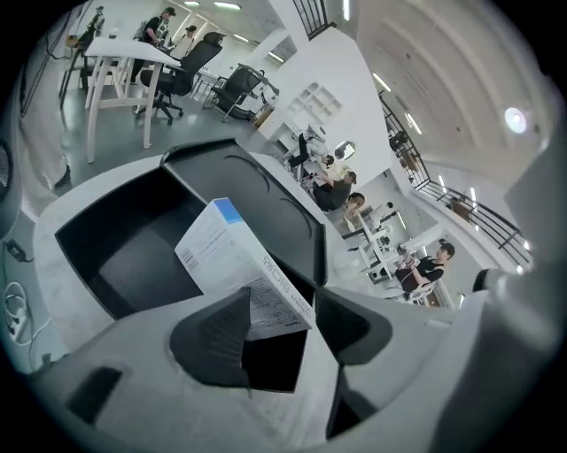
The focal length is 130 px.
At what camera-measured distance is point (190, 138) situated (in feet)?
3.915

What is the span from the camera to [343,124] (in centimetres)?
271.6

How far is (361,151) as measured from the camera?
9.668 feet

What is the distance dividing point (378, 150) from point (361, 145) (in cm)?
48.9

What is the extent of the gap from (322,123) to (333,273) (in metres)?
3.701

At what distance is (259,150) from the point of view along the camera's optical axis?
90.44 inches

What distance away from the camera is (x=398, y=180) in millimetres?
4004

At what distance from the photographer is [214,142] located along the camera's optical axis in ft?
0.530

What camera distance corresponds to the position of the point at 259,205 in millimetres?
172

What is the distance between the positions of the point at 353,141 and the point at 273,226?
3866 mm

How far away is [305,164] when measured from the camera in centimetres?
341.3

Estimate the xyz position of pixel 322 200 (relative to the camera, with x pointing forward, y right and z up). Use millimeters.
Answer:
(2812, 828, 494)

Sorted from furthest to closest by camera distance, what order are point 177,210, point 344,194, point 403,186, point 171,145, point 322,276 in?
point 403,186, point 344,194, point 171,145, point 322,276, point 177,210

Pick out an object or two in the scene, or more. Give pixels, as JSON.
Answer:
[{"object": "bandage box", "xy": [240, 257]}, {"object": "black tray", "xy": [134, 249]}]

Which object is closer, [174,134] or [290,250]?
[290,250]

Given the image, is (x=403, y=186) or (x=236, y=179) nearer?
(x=236, y=179)

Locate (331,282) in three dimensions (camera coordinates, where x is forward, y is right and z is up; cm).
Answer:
(34.4, 13.4, -16.8)

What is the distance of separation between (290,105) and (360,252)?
390.7 centimetres
